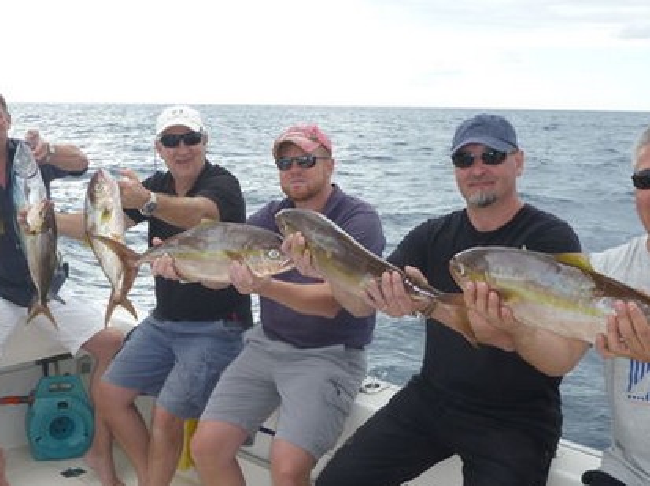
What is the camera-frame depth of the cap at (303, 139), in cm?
252.0
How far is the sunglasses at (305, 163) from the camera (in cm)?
250.0
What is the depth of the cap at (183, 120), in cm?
283.0
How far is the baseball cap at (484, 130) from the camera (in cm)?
208.0
